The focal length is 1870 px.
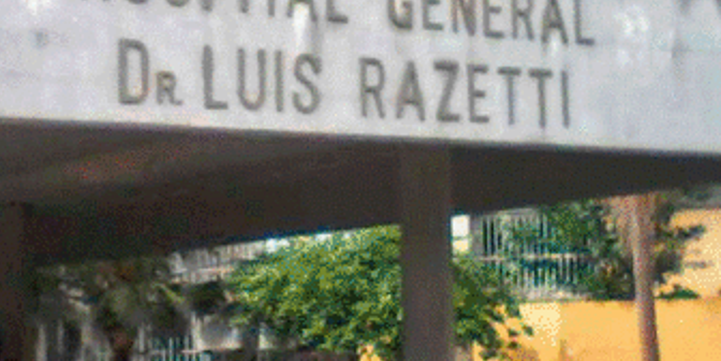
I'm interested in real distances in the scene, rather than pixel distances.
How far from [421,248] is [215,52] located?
122 inches

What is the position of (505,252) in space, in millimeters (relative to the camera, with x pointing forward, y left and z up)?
(31464, -2445, -1213)

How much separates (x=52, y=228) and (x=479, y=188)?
611 centimetres

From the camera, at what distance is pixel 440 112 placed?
11.1 metres

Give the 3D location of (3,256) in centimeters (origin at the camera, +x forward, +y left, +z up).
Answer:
(1802, 344, -73)

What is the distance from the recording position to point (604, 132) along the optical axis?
11.7 m

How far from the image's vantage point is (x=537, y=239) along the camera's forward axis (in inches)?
1219

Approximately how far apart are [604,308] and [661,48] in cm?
1805

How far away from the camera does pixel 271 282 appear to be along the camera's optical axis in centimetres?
2616

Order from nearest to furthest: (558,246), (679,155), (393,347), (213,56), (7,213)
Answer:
(213,56), (679,155), (7,213), (393,347), (558,246)

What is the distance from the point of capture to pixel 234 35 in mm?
10397

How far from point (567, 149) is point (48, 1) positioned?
11.6 ft

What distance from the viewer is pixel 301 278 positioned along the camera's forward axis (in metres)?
25.8

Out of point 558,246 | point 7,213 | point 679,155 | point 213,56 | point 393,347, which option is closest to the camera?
point 213,56

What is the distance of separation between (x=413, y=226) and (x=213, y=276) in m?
20.9

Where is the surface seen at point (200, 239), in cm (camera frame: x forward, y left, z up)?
(2040, 174, -64)

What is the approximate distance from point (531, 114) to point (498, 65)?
371mm

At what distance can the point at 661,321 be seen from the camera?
95.7ft

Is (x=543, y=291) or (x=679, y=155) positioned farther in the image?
(x=543, y=291)

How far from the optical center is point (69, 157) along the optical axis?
1374cm

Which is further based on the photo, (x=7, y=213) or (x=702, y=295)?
(x=702, y=295)

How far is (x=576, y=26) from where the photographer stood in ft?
38.4

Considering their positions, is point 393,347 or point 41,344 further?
point 41,344
